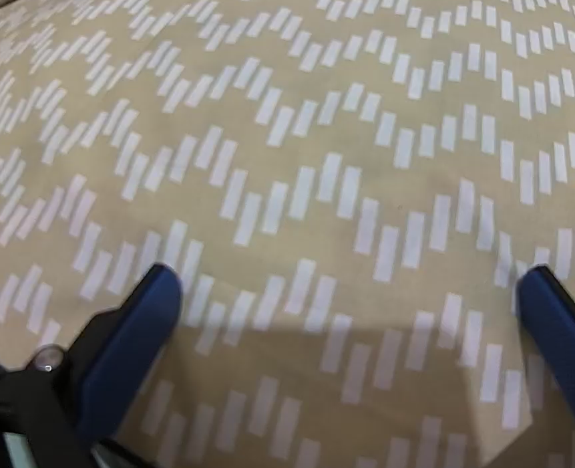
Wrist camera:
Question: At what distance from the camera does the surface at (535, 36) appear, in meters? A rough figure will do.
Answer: 0.14 m.

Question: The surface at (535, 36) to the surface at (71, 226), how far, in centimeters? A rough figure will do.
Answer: Somewhere around 19 cm.

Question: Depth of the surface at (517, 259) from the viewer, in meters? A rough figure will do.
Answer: It's 0.10 m away.

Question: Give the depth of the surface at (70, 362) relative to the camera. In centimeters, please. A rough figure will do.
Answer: Maybe 7 cm.

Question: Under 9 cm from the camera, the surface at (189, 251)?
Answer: No.

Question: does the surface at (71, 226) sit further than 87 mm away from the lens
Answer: Yes.

